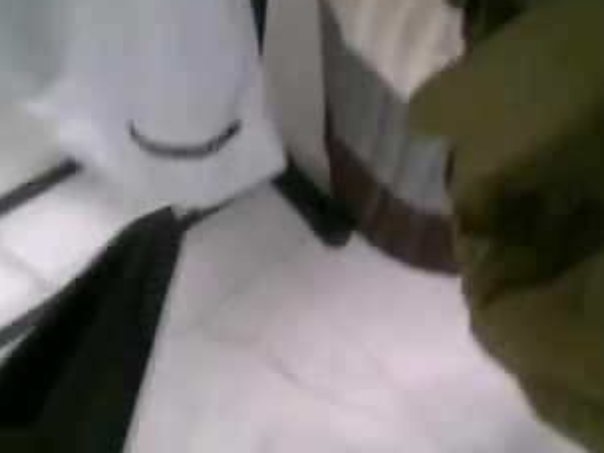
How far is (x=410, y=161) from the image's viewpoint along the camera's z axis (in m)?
0.599

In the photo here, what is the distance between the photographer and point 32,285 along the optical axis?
744 mm

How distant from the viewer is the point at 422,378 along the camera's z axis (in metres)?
0.768

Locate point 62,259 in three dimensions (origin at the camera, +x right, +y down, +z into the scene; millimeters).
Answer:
(-271, 38, 764)

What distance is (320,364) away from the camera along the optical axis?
2.500 ft

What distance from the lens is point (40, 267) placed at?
75.5 centimetres

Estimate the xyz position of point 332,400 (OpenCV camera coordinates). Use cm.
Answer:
(3.6, 20.2, 74.5)

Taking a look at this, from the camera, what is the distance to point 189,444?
0.699m

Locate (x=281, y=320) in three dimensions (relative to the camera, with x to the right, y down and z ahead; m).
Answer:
(-0.024, 0.113, 0.777)

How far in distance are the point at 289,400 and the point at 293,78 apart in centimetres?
44.9

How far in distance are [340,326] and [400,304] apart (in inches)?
3.27

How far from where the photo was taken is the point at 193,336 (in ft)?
2.468

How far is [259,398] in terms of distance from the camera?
2.405ft

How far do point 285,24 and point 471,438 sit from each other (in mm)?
637

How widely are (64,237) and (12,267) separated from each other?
0.063 metres

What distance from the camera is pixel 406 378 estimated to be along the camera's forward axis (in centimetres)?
76.7
